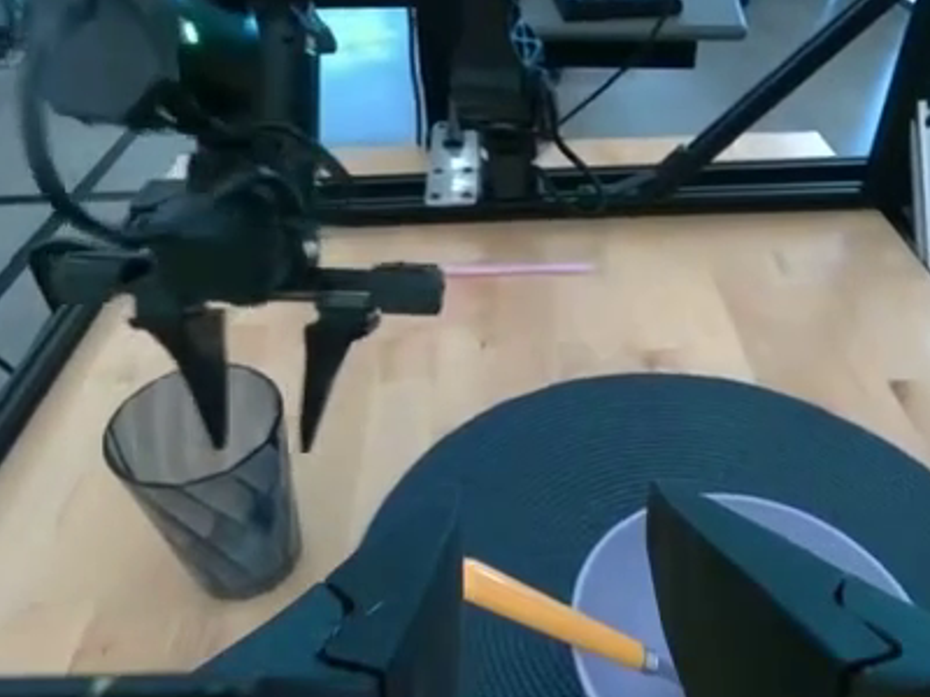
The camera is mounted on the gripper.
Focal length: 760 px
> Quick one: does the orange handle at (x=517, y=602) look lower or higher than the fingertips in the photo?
lower
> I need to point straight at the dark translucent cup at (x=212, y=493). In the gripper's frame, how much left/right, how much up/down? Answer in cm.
14.0 left; 12.1 down
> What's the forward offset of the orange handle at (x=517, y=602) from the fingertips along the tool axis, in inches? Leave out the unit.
5.4
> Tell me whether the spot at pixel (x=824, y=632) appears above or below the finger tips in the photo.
below
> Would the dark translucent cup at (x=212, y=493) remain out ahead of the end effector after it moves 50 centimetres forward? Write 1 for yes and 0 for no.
0
